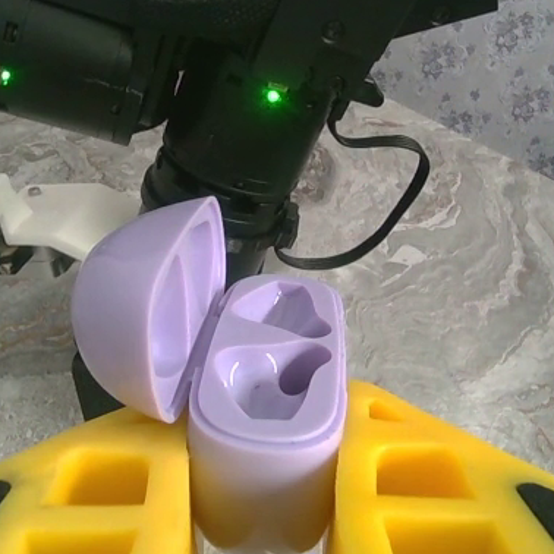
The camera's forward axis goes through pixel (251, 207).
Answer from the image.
**Question:** Could you estimate the x, y, z coordinates of the lid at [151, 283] relative to the camera? I'd like them in cm, and the axes are x right, y down, z forward.
**Answer:** -1.3, 1.0, 7.2

